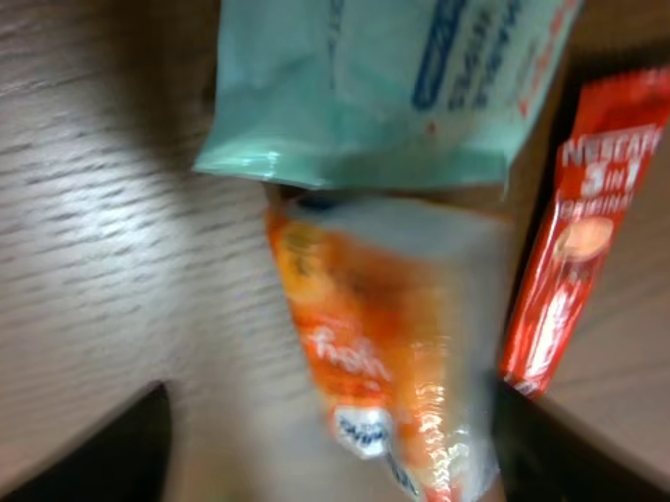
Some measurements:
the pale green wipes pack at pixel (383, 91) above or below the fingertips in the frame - above
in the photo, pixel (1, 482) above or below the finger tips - below
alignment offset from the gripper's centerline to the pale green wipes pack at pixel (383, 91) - 1.2 centimetres right and 6.3 centimetres up
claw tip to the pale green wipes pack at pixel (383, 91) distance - 6.6 centimetres
